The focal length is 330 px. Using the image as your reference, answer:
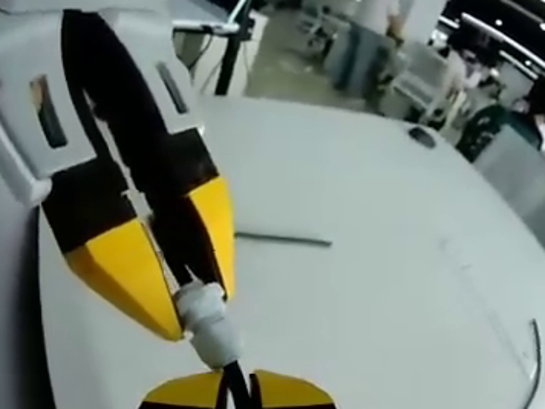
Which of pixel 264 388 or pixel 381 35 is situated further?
pixel 381 35

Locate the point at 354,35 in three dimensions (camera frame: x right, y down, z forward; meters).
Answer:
(0.979, -1.892, 3.250)

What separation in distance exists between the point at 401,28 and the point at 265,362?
12.396ft

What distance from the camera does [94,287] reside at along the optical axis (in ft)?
0.287

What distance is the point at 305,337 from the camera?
0.297 m

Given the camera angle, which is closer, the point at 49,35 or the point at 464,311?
the point at 49,35

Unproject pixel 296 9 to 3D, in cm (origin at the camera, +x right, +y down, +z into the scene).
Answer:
(47.9, -311.7, 455.3)

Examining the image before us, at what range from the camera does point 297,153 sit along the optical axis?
0.560 m

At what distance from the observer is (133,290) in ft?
0.295

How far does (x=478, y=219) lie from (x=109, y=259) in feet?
2.652

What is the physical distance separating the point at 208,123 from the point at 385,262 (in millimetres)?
361

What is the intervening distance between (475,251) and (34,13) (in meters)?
0.701

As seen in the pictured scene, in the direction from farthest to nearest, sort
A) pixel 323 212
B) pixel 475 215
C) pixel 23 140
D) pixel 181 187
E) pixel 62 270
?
pixel 475 215, pixel 323 212, pixel 62 270, pixel 181 187, pixel 23 140

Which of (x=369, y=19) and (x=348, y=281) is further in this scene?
(x=369, y=19)

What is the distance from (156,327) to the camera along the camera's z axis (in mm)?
97

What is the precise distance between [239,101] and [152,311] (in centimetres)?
60.7

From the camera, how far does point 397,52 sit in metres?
3.026

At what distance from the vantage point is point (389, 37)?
3.076 metres

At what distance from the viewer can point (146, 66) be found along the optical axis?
0.380 feet

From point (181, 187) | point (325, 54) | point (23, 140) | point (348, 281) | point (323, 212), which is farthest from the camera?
point (325, 54)

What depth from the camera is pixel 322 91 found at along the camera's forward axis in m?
3.344

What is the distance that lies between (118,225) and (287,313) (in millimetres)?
255

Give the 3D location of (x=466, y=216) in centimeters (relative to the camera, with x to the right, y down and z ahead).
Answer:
(44.8, 2.4, 65.2)
